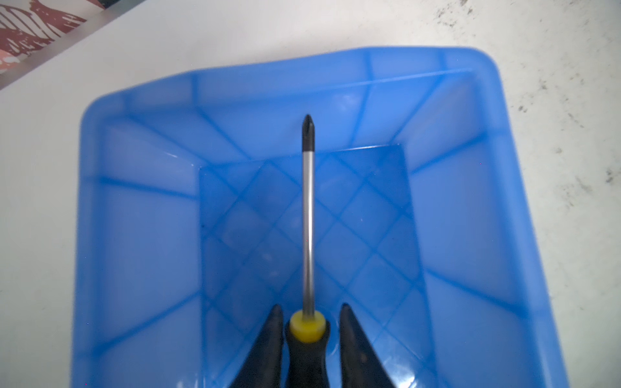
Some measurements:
Operator: Find the distance between the point at (479, 137) and the camera. (in millimeters)
Robot: 70 millimeters
Operator: Which is farther out, the point at (208, 54) or the point at (215, 280)?
Robot: The point at (208, 54)
Operator: What depth does the camera see the point at (270, 36) at in millimeters?
Robot: 137 millimeters
Operator: Guess how far the point at (486, 104) is from the lens. (in millimeters)
Robot: 68 millimeters
Operator: From the camera, how far is the point at (147, 142) in millimeters?
Robot: 83 millimeters
Operator: If I'm looking through this camera, how far away is the point at (206, 119) in millimeters?
Robot: 83 millimeters
